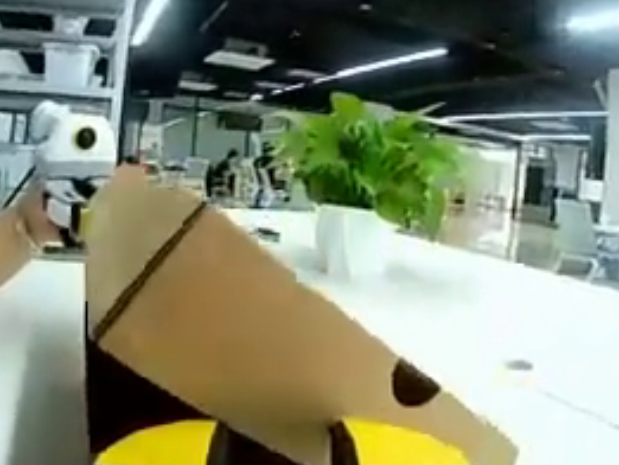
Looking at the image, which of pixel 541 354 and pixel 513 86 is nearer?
pixel 541 354

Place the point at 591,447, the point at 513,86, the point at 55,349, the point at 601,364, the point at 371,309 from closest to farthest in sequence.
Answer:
the point at 591,447 → the point at 55,349 → the point at 601,364 → the point at 371,309 → the point at 513,86

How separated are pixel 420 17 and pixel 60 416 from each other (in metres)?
4.782

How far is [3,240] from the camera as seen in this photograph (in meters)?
0.454

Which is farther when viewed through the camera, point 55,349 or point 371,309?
point 371,309

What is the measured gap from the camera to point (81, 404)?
0.334 metres

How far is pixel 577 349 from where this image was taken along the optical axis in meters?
0.574

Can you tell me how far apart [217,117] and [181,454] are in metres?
5.821

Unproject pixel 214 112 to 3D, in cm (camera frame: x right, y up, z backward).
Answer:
(-109.6, 139.7, -564.1)

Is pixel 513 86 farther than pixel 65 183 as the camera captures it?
Yes

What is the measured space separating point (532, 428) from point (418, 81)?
5.506 metres

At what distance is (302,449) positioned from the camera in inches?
4.52

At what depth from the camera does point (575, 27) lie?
384.1 centimetres

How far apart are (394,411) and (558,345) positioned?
22.74 inches

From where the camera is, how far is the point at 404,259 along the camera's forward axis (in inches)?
46.94

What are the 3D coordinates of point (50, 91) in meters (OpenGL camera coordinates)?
(-1.312, 0.712, -2.230)

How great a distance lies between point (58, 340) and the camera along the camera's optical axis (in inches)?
17.43

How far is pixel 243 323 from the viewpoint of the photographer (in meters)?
0.108

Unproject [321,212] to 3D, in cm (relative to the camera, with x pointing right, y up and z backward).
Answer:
(2.2, 3.7, -92.2)

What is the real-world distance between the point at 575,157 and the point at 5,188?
17.693ft

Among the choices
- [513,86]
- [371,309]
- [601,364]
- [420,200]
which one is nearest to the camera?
[601,364]

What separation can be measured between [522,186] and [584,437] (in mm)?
5564

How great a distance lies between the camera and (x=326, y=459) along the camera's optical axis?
116 mm
